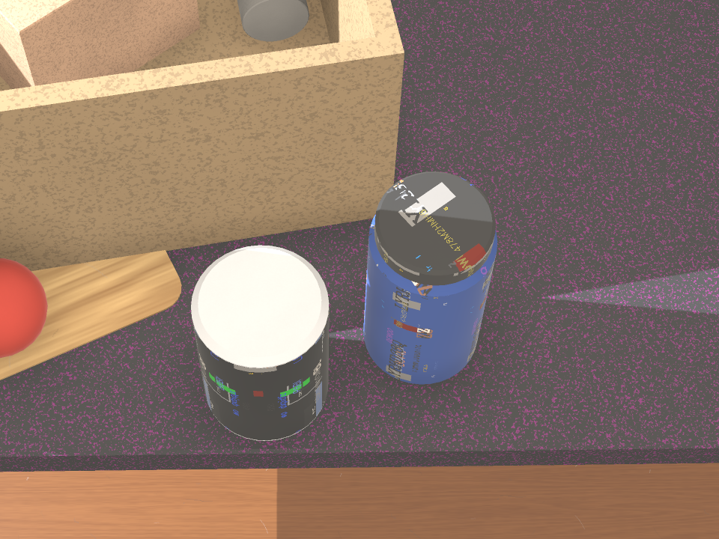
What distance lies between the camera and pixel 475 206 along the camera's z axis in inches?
29.85

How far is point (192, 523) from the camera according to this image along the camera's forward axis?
5.817 feet

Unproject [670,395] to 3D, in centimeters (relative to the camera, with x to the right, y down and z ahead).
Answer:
(18.8, 7.6, 86.0)

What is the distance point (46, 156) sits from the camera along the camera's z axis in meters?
0.786

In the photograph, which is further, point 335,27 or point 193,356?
point 335,27

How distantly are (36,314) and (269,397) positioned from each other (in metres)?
0.156

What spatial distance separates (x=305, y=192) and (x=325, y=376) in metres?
0.122

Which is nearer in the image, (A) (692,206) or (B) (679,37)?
(A) (692,206)

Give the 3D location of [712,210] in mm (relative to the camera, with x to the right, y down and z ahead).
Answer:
(229, -38, 924)

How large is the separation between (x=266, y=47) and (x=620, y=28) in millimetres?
248

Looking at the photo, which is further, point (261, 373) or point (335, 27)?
point (335, 27)

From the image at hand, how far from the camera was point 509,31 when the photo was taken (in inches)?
39.04

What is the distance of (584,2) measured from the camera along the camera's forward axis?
100.5 centimetres

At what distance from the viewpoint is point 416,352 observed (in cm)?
81.5

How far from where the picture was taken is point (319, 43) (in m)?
0.979

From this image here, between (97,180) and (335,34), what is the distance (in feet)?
0.700

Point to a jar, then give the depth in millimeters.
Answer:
(428, 276), 742 millimeters

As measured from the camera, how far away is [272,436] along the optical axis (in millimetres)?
830
